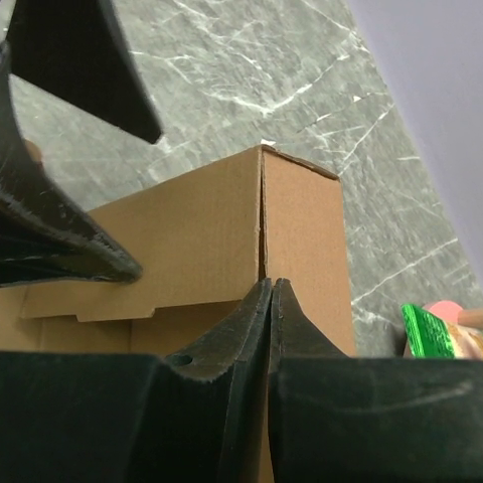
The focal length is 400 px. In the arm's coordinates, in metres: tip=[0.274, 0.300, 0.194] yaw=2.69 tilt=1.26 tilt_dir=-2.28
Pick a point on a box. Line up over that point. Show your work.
Box: at (257, 213)
Where the gripper would land: (130, 319)
Error right in the picture ≈ -0.007 m, ignoring height (the point only appears right of the landing spot because of the viewpoint)
Error up in the picture ≈ 0.029 m
Picture right, in the arm's axes = (cos(yaw), sin(yaw)) = (cos(2.69), sin(2.69)) = (-0.900, 0.436)
Picture up, in the arm's axes = (-sin(yaw), cos(yaw)) = (-0.436, -0.900)
Move = error right × picture right + error up × picture up = -0.007 × (-0.900, 0.436) + 0.029 × (-0.436, -0.900) = (-0.006, -0.029) m
New position = tip + move = (0.274, 0.300) + (-0.006, -0.029) = (0.268, 0.271) m
Distance to move = √((-0.006)² + (-0.029)²) = 0.030 m
Lined up before the move (within 0.02 m)? 0.030 ≥ 0.02, so no
